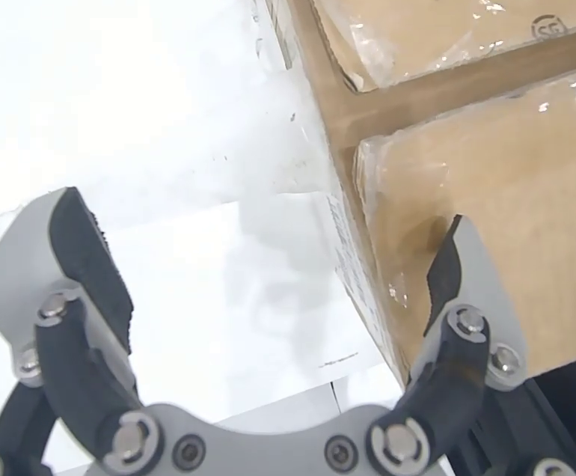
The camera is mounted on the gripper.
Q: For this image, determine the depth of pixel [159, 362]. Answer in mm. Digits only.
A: 326
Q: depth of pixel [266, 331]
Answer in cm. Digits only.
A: 32.4
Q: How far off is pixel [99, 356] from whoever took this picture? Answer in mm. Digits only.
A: 75
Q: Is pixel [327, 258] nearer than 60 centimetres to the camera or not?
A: Yes.
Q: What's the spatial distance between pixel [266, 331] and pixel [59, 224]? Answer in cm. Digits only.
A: 25.3
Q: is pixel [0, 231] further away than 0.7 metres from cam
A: No.
